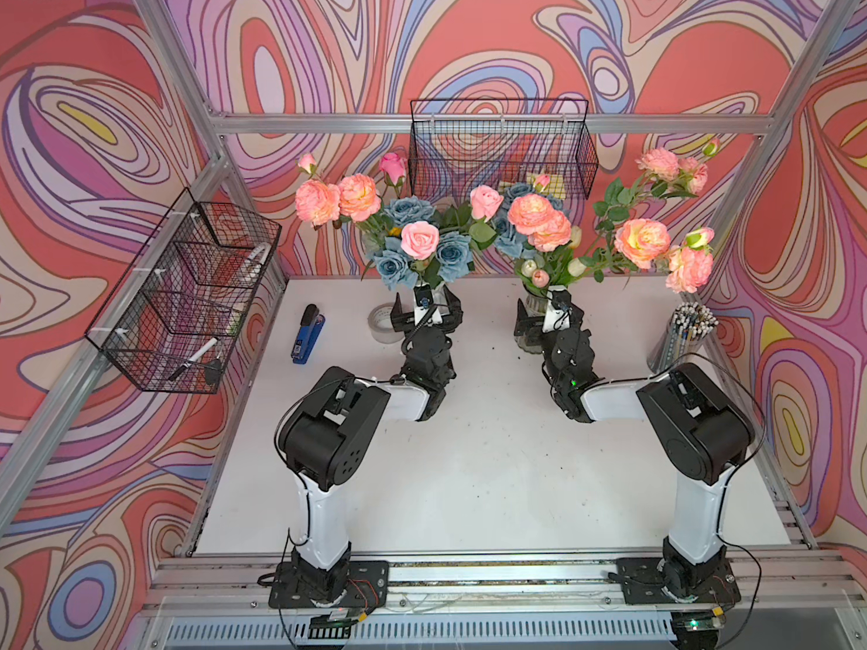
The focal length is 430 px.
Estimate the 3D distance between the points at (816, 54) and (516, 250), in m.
0.666
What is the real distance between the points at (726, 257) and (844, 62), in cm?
46.0
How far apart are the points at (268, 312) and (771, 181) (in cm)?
128.8
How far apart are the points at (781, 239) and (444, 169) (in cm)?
75.0
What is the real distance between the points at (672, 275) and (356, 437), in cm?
47.8
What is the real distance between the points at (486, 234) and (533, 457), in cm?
47.1
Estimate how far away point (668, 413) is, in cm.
53.6
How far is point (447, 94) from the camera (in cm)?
89.0
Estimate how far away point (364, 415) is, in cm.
53.0
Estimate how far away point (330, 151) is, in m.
0.979
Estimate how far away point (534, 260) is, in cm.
84.0
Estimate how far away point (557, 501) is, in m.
0.846
